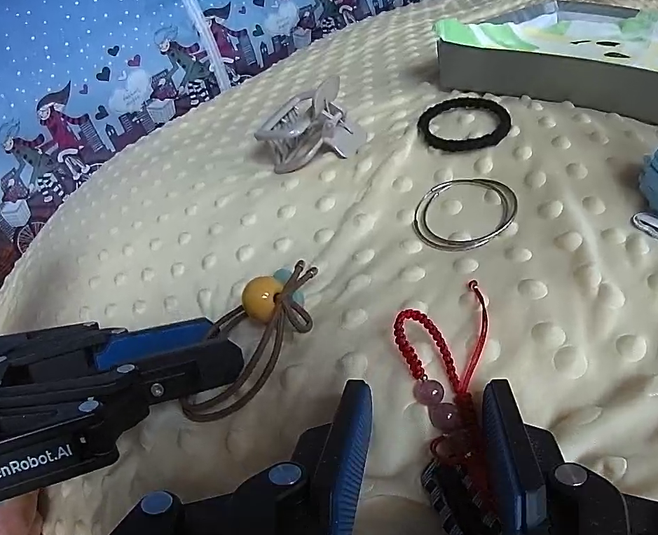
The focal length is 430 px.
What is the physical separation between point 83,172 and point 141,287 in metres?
0.678

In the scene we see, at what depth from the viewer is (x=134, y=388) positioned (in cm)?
13.2

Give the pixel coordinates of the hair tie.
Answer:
(261, 294)

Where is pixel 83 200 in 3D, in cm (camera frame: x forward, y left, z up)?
(32.8, 21.7, 5.7)

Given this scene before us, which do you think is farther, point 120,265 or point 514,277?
point 120,265

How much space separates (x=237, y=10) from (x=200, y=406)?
3.012 feet

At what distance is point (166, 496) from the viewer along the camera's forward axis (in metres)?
0.073

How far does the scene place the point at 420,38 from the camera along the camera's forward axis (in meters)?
0.391

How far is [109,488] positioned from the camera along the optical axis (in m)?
0.143

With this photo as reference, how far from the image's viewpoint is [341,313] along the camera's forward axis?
6.35 inches

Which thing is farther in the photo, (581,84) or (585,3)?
(585,3)

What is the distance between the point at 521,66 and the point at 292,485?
252 mm

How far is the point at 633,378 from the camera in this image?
0.099 meters

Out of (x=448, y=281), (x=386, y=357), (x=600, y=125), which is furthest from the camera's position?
(x=600, y=125)

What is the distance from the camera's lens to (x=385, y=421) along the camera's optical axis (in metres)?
0.121

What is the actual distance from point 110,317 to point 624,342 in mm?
249

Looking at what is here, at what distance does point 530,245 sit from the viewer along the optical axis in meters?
0.156

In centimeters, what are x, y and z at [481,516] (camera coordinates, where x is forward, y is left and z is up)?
(8.9, -3.5, -6.2)
